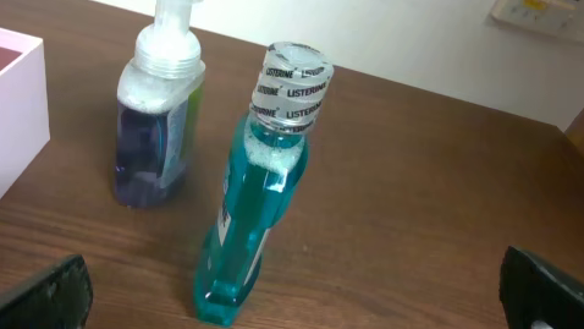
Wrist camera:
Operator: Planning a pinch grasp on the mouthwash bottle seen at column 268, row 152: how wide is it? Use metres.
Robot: Something like 0.034 m.
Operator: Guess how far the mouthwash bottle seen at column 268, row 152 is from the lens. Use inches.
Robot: Depth: 7.1 in.
